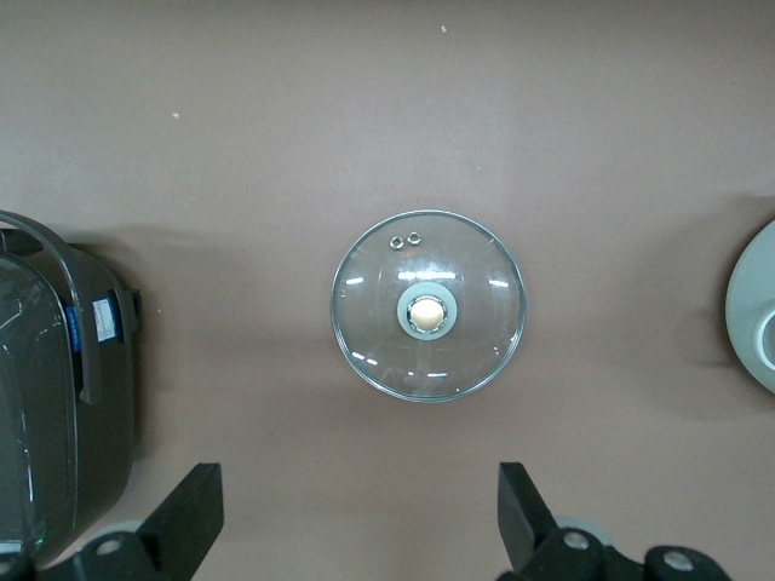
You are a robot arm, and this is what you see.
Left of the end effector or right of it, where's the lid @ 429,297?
From what I can see, right.
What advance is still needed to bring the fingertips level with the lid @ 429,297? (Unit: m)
Approx. 0.403 metres.
